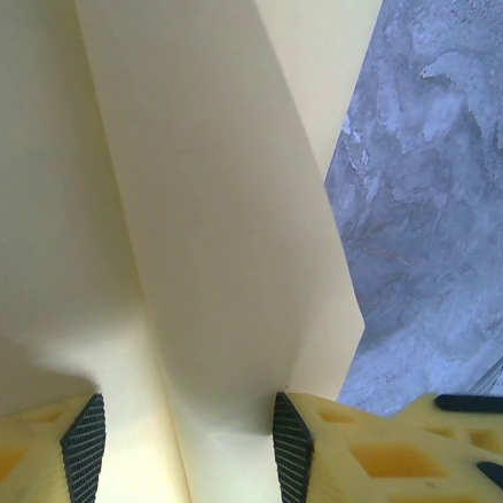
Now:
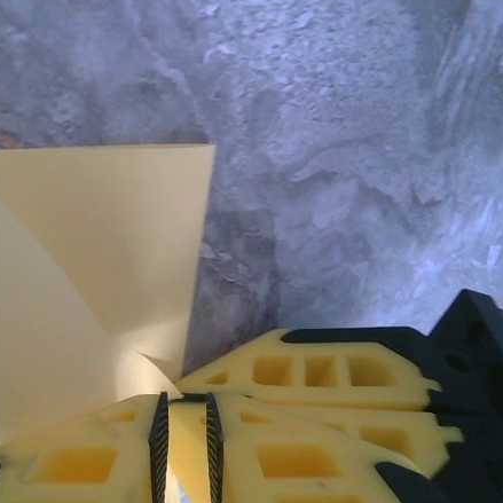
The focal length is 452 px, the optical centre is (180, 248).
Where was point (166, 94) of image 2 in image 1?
out of view
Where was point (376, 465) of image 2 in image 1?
on the gripper
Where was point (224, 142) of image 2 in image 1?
[387, 4]
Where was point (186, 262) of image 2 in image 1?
[332, 127]
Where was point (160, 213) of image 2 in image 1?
[329, 61]
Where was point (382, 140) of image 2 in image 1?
[490, 61]
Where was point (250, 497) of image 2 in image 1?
on the gripper
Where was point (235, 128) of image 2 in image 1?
out of view
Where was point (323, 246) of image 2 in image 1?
[423, 162]
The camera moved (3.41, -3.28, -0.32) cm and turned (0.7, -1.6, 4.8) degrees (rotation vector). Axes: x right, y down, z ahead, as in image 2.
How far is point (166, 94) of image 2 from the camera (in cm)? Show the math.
In image 1: out of view, so can't triangulate
Estimated depth ≈ 8.7 cm
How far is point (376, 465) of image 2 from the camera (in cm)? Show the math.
In image 1: it moves with the camera, so can't triangulate
Estimated depth ≈ 6.0 cm
